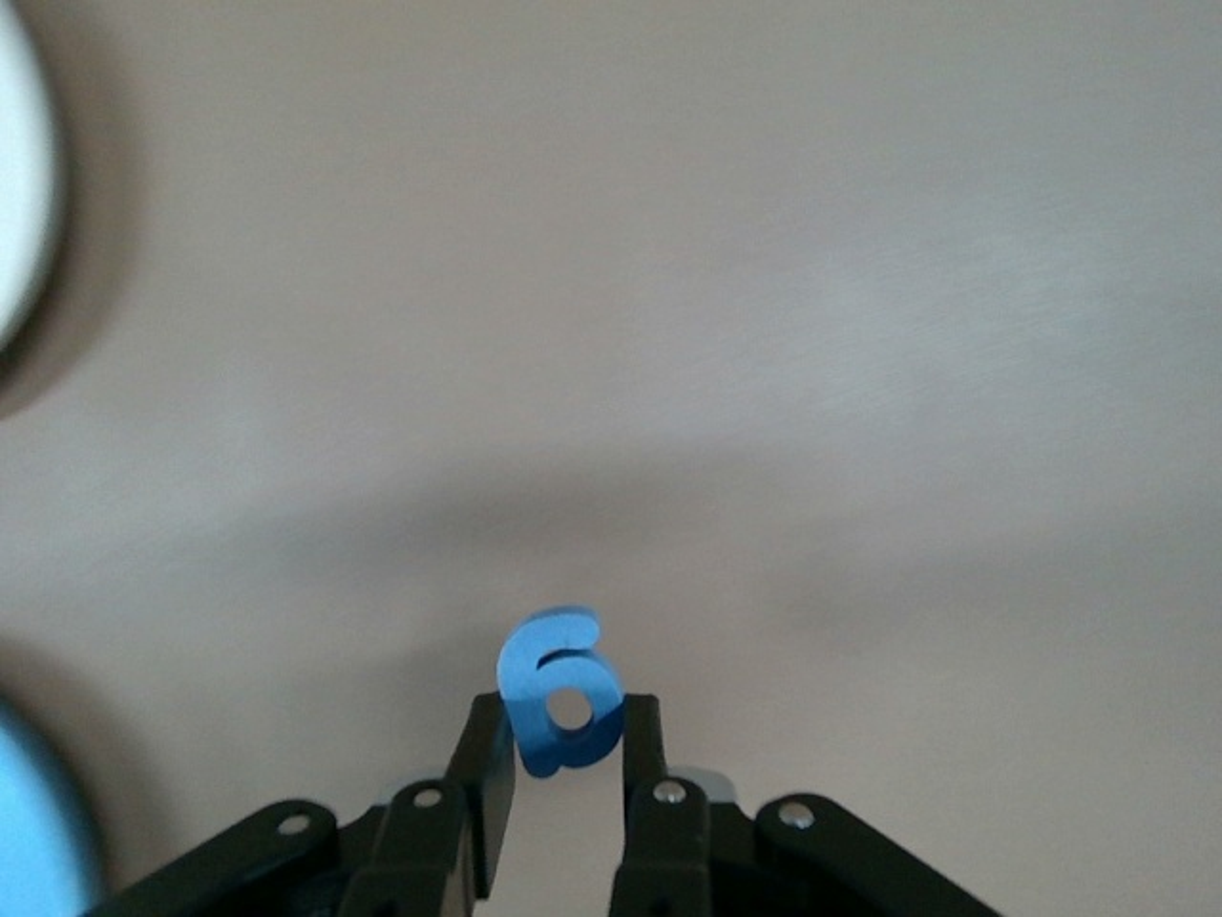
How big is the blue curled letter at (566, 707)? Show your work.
Actual size ≈ 3.2 cm
Edge pixels: (535, 613), (586, 765)
Size in pixels = √((586 - 535)² + (765 - 613)²) = 160 px
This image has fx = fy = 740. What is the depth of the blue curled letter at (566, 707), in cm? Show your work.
Depth = focal length · actual size / size in pixels = 740 · 3.2 / 160 = 14.8 cm
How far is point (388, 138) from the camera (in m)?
0.26
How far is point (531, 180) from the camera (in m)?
0.25
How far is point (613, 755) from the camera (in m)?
0.25
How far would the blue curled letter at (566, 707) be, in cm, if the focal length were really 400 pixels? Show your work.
Depth = focal length · actual size / size in pixels = 400 · 3.2 / 160 = 8.0 cm
